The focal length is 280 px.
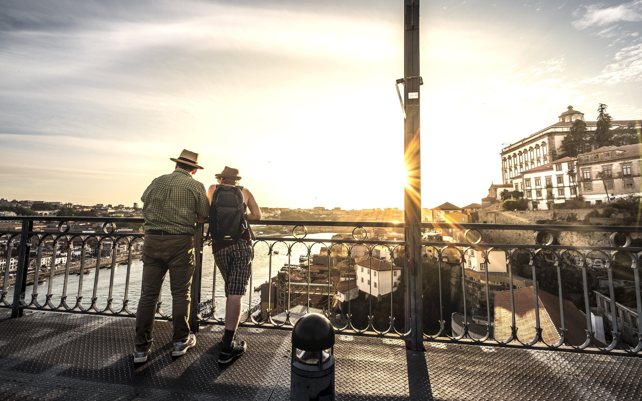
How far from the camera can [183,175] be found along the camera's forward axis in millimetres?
2705

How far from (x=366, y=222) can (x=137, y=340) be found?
2.38 m

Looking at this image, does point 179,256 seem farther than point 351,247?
No

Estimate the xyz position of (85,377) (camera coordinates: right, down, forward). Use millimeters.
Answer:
(-1823, 1365, 2152)

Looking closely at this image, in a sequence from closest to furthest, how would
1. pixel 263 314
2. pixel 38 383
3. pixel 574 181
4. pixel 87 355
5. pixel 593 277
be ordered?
1. pixel 38 383
2. pixel 87 355
3. pixel 263 314
4. pixel 593 277
5. pixel 574 181

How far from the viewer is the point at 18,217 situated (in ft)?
11.6

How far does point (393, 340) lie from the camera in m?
3.00

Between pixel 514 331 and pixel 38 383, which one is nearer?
pixel 38 383

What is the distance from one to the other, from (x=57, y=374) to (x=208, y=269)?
2927 centimetres

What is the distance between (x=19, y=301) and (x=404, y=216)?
4744mm

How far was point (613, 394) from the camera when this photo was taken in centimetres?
205

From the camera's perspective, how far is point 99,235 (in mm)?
3463

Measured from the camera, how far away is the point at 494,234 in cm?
4712

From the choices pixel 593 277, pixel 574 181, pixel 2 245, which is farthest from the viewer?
pixel 574 181

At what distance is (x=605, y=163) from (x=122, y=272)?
221 feet

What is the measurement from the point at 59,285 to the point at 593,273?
5287 cm

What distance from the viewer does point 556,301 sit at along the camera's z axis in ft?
63.0

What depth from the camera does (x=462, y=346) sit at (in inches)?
112

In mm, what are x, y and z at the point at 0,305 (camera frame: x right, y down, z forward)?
(-4373, 1432, 3803)

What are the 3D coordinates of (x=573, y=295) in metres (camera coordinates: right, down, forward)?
(29.78, 11.20, 32.88)

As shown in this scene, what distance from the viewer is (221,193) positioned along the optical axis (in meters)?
2.69

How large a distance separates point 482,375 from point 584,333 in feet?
52.6

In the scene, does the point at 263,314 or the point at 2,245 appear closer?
the point at 263,314
